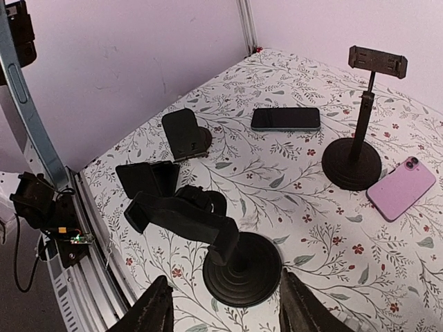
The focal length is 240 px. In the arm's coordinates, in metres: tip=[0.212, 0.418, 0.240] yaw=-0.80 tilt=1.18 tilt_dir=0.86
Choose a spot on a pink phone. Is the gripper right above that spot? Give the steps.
Pink phone: pixel (401, 188)
Going straight down, the gripper lands at: (264, 318)
Offset right in the image ≈ 0.254 m
Offset up in the image ≈ 0.154 m
Image right, in the arm's axes = (cos(yaw), sin(yaw)) = (cos(-0.80), sin(-0.80)) = (0.697, -0.717)
Image up, in the arm's axes = (-sin(yaw), cos(yaw)) = (0.717, 0.697)
Move = offset right × image right + offset up × image up = 0.254 × (0.697, -0.717) + 0.154 × (0.717, 0.697) = (0.287, -0.075) m
Goal = tip + move = (0.212, 0.418) + (0.287, -0.075) = (0.499, 0.343) m
Length of the move = √(0.287² + (-0.075)²) = 0.297 m
Lined up (within 0.02 m)? 0.297 ≥ 0.02, so no
